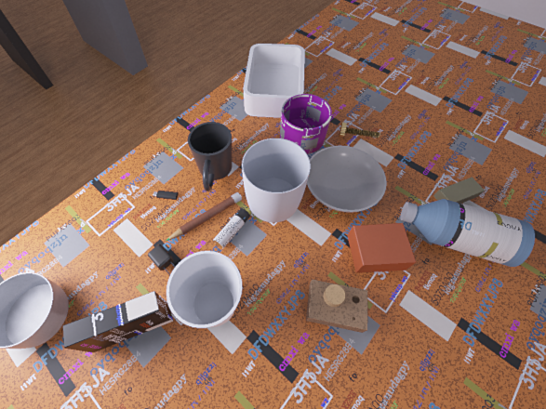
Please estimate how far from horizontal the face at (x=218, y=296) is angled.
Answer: Approximately 0°.
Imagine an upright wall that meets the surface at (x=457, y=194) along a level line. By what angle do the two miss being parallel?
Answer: Approximately 89°.
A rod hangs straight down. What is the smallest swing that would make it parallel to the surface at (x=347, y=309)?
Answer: Approximately 90°.
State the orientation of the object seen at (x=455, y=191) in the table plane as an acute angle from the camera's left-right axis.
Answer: Approximately 24°.
